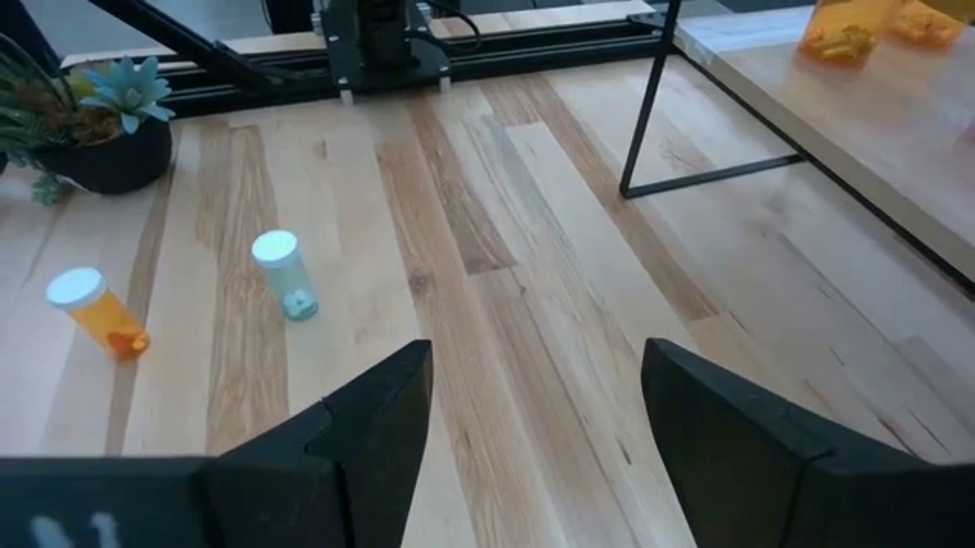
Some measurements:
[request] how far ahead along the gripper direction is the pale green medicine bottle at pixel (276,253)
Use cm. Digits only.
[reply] 18.2
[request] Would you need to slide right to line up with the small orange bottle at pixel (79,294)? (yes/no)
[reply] No
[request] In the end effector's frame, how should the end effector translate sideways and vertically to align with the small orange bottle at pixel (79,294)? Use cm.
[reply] left: 23.9; down: 4.8
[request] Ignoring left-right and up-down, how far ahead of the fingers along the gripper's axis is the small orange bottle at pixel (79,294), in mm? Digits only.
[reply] 151
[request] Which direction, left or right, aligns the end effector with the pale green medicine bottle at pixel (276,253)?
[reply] left
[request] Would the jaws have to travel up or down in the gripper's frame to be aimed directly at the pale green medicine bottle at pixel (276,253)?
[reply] down
